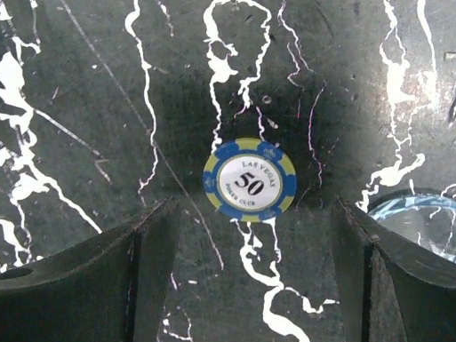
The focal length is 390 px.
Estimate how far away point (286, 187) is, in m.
0.163
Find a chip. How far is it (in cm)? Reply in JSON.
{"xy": [249, 171], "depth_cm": 16.1}
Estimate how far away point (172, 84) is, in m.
0.149
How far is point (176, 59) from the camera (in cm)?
14.4
